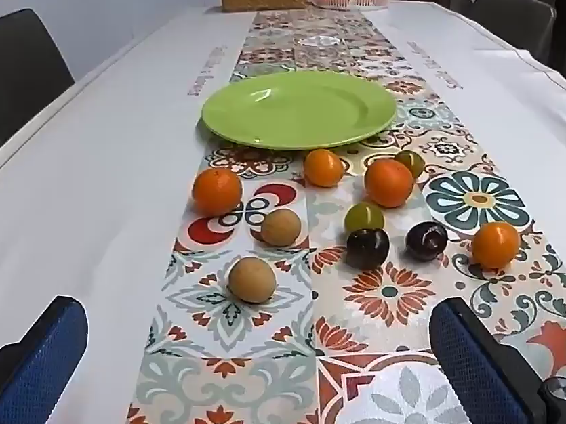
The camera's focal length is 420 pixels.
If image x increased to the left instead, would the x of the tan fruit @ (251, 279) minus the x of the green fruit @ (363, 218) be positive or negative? Positive.
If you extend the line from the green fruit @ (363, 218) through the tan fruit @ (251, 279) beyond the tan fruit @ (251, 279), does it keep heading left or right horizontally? Left.
